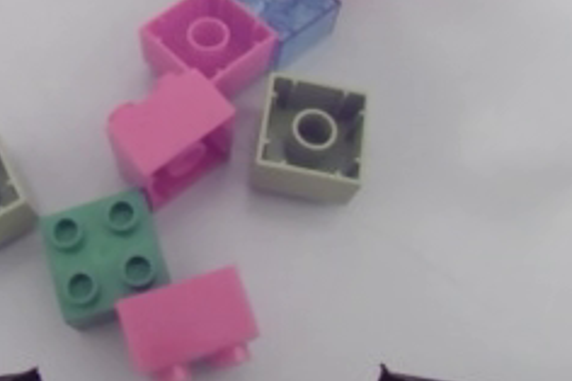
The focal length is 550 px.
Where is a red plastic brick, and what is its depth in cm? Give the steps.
Location: (190, 321)
Edge pixels: (126, 349), (250, 309)
Size in the image = √((250 − 126)² + (349 − 309)²) = 130 px
Actual size ≈ 3.2 cm
Depth = focal length × actual size / size in the image = 550 × 3.2 / 130 = 13.5 cm
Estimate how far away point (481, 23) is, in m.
0.196
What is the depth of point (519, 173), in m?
0.179
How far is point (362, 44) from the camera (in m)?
0.190
